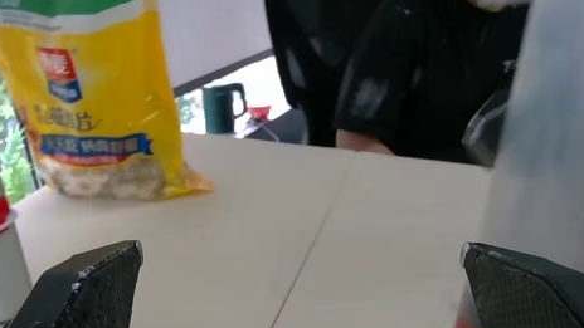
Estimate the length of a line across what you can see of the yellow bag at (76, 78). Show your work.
True span ≈ 18.4 cm
Opposite edges: (12, 97), (163, 54)
Span in pixels = √((163 − 12)² + (97 − 54)²) = 157 px
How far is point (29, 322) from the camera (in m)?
0.067
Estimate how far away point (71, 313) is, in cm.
6.9
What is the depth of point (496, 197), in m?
0.155
